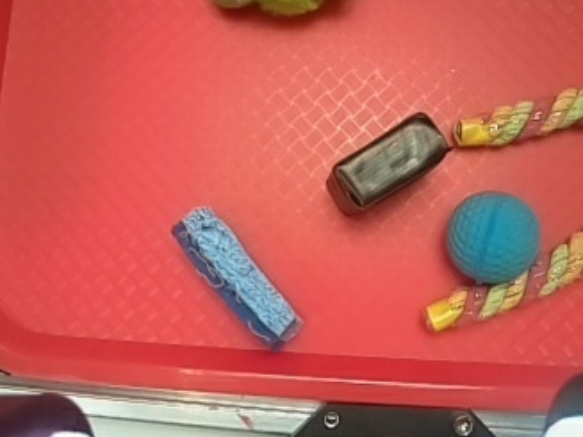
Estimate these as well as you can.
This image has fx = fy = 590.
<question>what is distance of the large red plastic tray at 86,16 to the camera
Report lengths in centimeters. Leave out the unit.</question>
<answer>30.4</answer>
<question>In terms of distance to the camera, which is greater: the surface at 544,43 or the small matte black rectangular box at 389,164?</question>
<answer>surface at 544,43</answer>
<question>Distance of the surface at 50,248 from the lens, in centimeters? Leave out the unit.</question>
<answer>29.4</answer>
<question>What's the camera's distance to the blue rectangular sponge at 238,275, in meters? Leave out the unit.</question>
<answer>0.261</answer>
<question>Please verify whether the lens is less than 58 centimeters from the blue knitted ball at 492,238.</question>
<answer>yes</answer>
